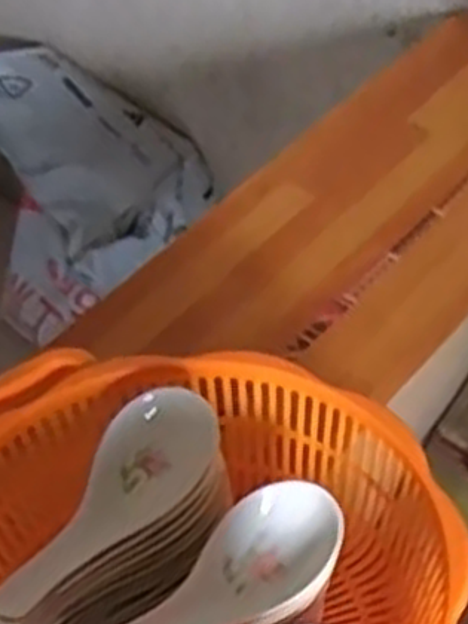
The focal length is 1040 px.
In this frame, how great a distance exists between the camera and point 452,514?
0.41 metres

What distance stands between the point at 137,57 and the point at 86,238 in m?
0.21

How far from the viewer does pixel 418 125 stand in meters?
0.72

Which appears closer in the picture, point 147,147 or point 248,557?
point 248,557

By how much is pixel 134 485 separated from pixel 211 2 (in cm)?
69.5

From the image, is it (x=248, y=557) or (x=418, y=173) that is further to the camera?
(x=418, y=173)

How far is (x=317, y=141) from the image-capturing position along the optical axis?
0.72 m

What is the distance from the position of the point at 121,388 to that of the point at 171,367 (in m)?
0.03

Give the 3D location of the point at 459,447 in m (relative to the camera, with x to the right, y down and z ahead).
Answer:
(0.116, 0.069, 0.524)

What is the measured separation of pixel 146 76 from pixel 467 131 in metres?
0.53

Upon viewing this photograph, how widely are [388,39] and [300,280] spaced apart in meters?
0.36

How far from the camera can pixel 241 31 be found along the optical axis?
101.4 cm

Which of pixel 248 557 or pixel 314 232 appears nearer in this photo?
pixel 248 557

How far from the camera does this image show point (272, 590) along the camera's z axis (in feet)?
1.34

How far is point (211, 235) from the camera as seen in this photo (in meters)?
0.66

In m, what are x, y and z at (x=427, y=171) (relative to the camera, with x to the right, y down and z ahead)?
(0.126, -0.091, 0.687)

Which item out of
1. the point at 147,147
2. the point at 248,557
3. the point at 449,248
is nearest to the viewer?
the point at 248,557

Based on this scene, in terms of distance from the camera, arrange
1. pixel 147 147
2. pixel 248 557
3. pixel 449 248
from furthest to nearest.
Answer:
pixel 147 147 → pixel 449 248 → pixel 248 557

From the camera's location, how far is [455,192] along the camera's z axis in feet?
2.19

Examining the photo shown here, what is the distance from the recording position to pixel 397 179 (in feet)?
2.25

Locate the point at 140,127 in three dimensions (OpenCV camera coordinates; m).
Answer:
(-0.096, -0.192, 1.159)

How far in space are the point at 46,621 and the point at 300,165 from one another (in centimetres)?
39.4

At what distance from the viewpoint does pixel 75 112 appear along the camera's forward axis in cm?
116.4
